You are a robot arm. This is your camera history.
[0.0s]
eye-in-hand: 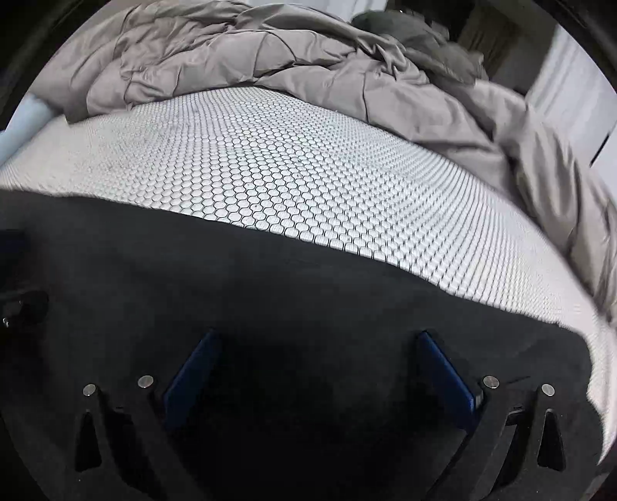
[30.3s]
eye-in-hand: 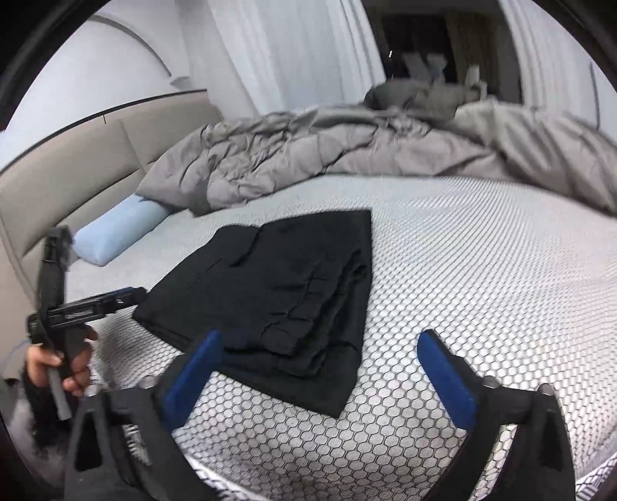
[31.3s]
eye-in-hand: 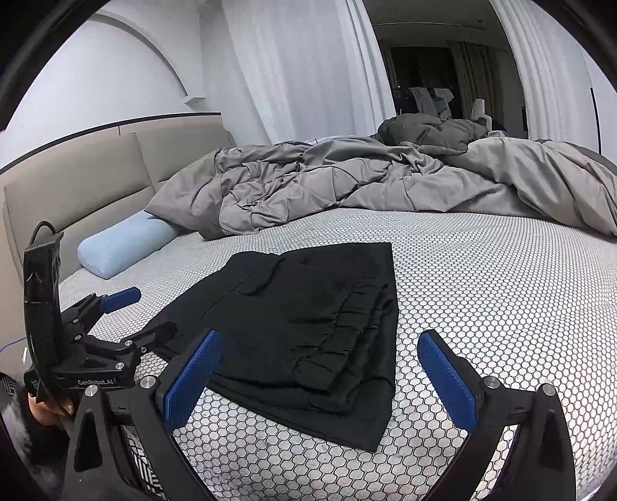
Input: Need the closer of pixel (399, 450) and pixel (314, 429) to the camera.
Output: The closer one is pixel (399, 450).
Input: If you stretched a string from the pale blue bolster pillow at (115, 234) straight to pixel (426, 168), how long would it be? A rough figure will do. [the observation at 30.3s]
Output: That's roughly 111 cm.
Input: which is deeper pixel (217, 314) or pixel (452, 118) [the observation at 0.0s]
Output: The farther one is pixel (452, 118).
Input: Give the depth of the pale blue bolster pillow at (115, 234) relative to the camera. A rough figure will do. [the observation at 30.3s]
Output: Close to 68 cm.
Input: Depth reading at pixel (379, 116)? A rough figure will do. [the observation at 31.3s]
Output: 213 cm or so.
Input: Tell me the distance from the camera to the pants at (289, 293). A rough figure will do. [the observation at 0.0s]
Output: 13 cm or so.
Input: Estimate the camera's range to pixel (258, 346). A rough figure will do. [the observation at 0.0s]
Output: Roughly 11 cm from the viewpoint.
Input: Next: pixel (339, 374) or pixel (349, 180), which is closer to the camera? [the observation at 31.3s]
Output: Pixel (339, 374) is nearer.
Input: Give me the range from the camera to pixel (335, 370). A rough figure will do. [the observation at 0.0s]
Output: The depth is 10 cm.
